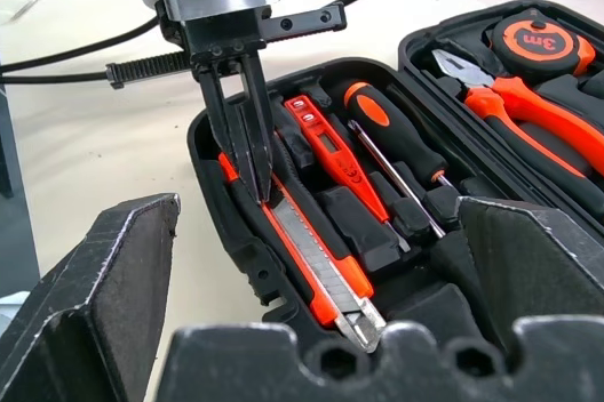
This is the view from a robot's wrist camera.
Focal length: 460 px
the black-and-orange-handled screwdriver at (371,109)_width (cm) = 2.4
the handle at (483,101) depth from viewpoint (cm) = 27.1
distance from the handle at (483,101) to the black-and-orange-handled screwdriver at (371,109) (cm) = 6.6
